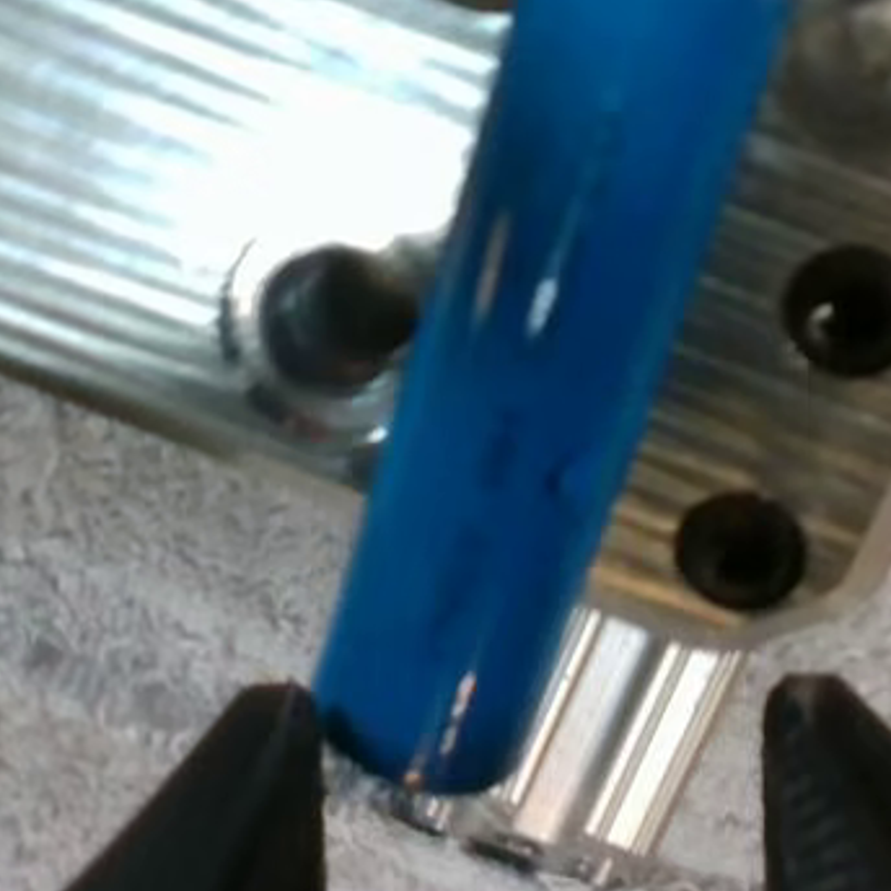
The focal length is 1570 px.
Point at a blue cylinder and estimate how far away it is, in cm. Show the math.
Pixel: (638, 53)
Edges: (422, 331), (650, 400)
Span in the image = √((650 - 422)² + (400 - 331)²) = 238 px
True span ≈ 1.7 cm
Depth = focal length × true span / span in the image = 1570 × 1.7 / 238 = 11.2 cm
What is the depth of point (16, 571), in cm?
20.3
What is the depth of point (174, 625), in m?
0.203
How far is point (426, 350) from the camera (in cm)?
11.6
